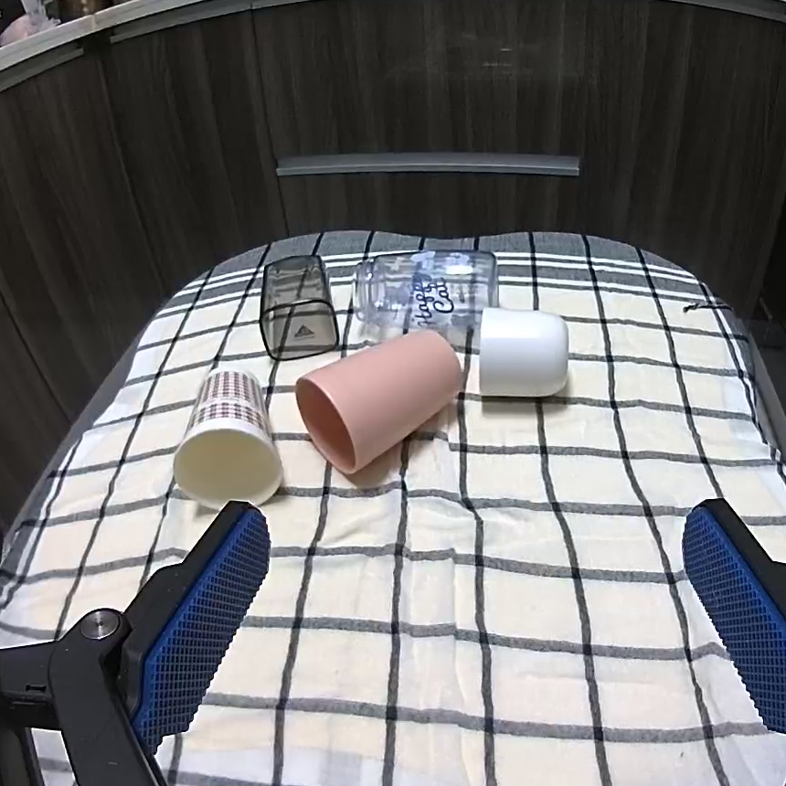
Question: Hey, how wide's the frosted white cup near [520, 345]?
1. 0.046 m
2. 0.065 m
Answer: 2

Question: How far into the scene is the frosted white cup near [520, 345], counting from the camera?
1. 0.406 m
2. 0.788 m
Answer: 1

